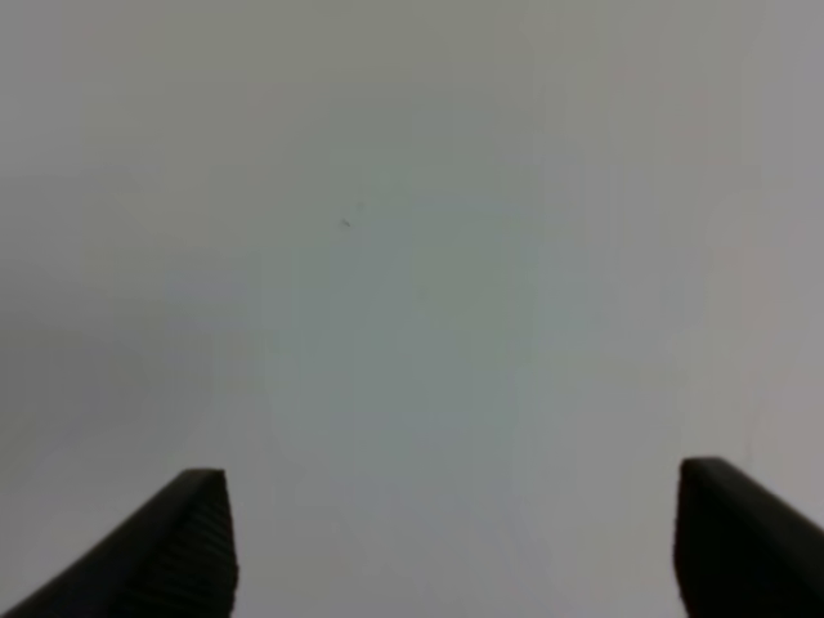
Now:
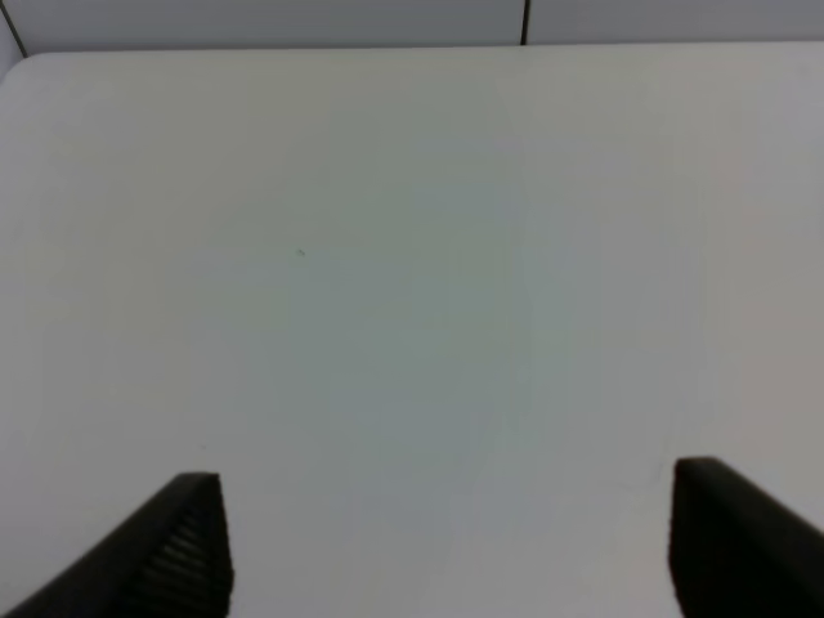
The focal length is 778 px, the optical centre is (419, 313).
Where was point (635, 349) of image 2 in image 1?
[727, 346]
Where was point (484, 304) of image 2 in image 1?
[545, 294]
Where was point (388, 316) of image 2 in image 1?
[433, 321]
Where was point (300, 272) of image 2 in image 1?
[325, 266]
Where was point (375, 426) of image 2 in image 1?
[434, 474]
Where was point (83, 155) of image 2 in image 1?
[38, 110]
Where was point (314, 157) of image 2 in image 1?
[319, 82]
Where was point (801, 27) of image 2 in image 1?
out of view
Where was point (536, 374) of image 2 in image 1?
[611, 390]
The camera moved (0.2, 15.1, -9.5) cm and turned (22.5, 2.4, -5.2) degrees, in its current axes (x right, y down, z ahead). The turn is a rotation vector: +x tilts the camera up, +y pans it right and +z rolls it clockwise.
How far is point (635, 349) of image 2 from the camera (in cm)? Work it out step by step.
Same point in image 1: (727, 346)
Lens distortion: small
Corrected for the turn = (727, 346) rotated by (-22.5, -2.4, 5.2) degrees = (701, 701)
Parallax in y = 701 - 349 = 352 px
Pixels from centre = 701 - 313 = 388 px
Depth = (focal length * move down - pixels from centre * move ahead) / parallax = (778 * 15.1 - 388 * (-9.5)) / 352 = (11747.8 - (-3686)) / 352 = 15433.8 / 352 = 43.8 cm
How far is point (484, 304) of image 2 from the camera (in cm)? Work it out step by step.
Same point in image 1: (545, 294)
Lens distortion: small
Corrected for the turn = (545, 294) rotated by (-22.5, -2.4, 5.2) degrees = (506, 623)
Parallax in y = 623 - 304 = 319 px
Pixels from centre = 623 - 313 = 310 px
Depth = (focal length * move down - pixels from centre * move ahead) / parallax = (778 * 15.1 - 310 * (-9.5)) / 319 = (11747.8 - (-2945)) / 319 = 14692.8 / 319 = 46.1 cm
